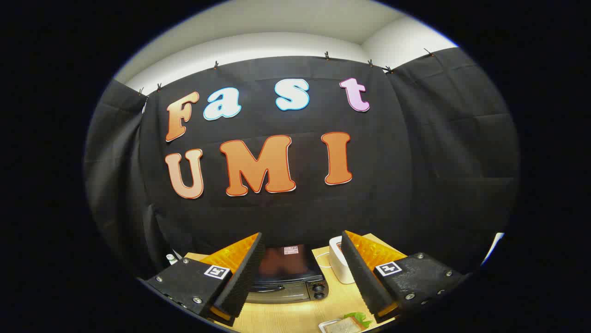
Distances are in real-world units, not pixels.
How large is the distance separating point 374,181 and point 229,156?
2.543 ft

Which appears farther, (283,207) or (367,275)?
(283,207)

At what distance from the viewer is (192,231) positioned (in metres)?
0.670

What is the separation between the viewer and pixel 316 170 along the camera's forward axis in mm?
731

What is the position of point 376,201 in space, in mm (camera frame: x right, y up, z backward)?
(443, -193, -777)

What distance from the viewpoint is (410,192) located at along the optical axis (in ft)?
2.643

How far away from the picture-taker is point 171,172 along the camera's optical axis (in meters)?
0.645

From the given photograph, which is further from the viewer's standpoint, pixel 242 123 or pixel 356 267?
pixel 242 123

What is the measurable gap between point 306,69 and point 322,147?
1.943 feet

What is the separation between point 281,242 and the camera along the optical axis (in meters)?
0.714

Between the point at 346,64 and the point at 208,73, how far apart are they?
0.947m

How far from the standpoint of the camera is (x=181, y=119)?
64.3cm

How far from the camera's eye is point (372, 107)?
0.775 metres

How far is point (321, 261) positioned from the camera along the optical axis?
581 millimetres

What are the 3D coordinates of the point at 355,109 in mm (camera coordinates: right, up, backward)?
(322, 414, -762)

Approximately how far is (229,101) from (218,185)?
52.1 cm

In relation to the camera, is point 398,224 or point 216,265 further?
point 398,224

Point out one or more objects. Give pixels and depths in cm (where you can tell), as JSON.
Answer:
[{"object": "sandwich", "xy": [346, 324]}, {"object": "toaster oven", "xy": [288, 277], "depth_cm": 29.2}, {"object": "wooden table", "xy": [296, 316]}, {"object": "white box", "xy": [339, 265], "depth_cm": 39.9}]
